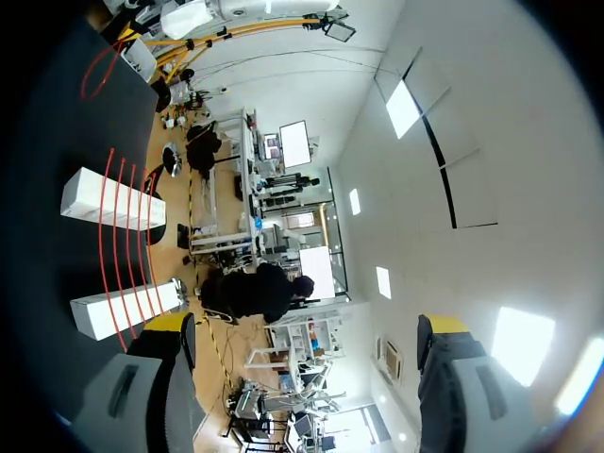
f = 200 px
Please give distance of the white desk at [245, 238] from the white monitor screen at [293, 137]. About 56.6 in.
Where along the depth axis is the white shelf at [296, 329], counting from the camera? About 168.7 in.
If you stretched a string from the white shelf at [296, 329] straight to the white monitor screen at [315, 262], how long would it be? About 111.8 in.
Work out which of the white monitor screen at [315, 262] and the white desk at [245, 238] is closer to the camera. The white desk.
